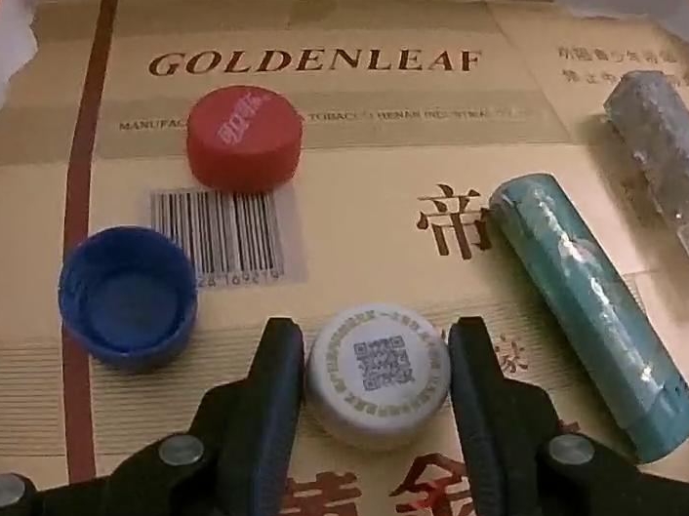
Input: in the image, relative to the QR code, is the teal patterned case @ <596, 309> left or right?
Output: Right
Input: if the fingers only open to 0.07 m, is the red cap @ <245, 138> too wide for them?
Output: No
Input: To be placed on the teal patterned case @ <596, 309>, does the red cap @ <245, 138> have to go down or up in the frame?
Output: Down
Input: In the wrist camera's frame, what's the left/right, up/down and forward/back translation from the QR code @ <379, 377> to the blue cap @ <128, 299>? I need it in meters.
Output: 0.055 m to the left; 0.014 m up; 0.005 m forward
